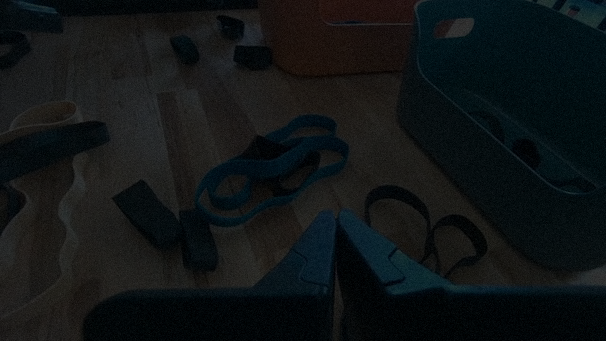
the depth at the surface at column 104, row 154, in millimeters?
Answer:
275
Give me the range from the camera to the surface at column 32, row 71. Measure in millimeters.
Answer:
342
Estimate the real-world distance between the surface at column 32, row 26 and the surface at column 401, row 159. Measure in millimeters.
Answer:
357
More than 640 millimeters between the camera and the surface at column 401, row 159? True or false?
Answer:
False
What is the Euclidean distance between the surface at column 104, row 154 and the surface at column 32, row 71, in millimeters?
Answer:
174
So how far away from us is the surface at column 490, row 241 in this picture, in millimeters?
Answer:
263
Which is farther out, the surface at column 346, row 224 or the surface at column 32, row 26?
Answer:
surface at column 32, row 26
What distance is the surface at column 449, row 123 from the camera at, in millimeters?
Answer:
276
